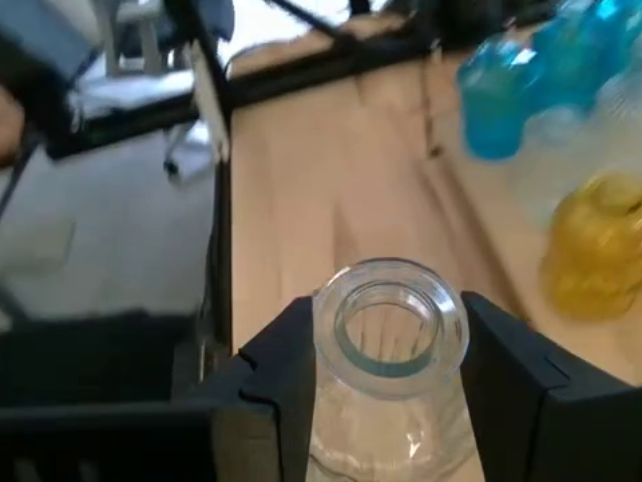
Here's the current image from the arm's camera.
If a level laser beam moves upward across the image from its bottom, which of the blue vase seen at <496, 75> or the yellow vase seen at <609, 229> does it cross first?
The yellow vase
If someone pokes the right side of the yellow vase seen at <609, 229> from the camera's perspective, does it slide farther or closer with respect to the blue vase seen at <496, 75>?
Closer
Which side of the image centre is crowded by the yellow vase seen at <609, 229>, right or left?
Right
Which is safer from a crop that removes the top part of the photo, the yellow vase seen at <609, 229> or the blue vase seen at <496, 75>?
The yellow vase
